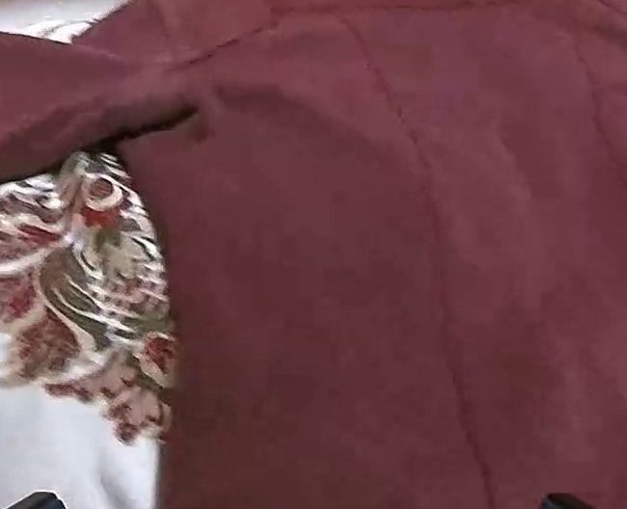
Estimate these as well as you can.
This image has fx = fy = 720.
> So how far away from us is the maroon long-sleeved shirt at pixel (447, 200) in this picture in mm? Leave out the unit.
319
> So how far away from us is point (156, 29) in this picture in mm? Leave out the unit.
402
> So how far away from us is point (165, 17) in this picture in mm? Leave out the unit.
412
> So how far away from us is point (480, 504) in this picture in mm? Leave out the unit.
220
